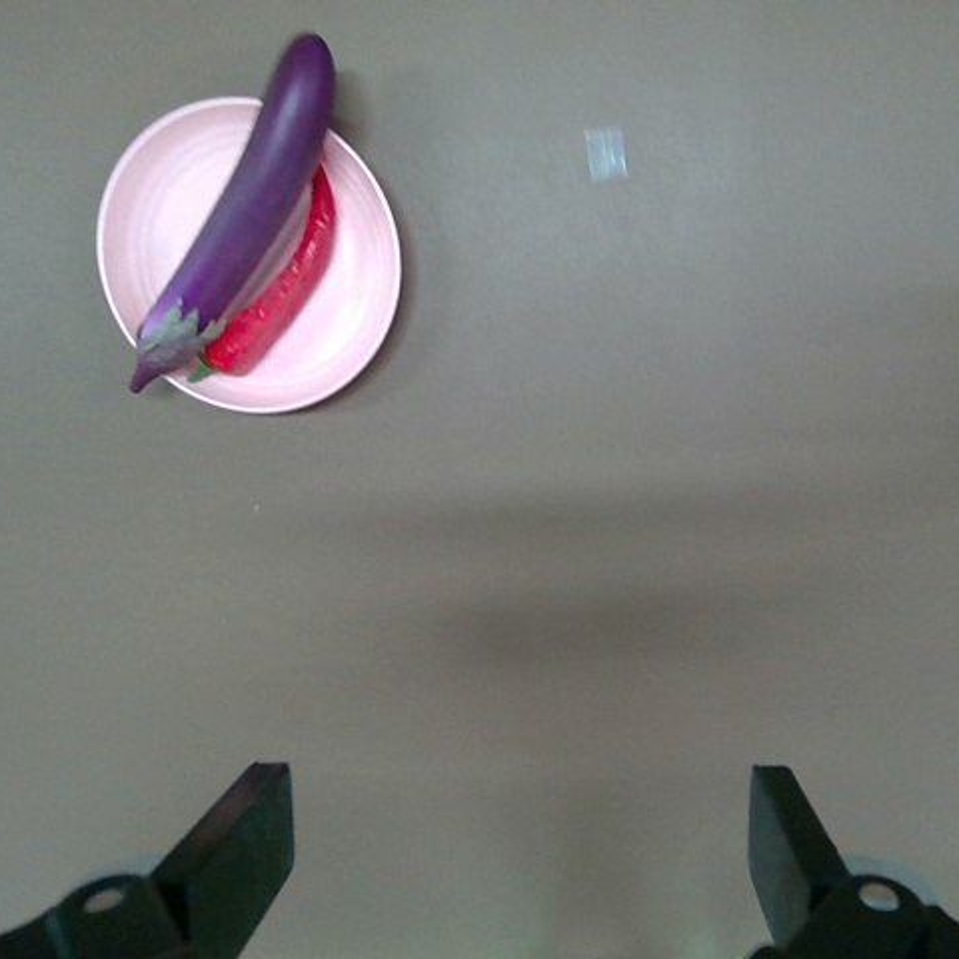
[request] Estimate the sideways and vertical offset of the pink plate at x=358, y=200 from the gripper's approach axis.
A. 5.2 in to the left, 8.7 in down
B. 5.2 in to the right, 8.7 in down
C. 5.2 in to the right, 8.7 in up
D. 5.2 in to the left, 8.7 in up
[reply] D.
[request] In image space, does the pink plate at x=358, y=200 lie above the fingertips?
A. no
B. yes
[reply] B.
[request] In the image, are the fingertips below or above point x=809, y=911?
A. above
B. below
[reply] A.
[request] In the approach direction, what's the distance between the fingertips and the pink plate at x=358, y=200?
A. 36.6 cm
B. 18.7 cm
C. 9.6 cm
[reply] A.
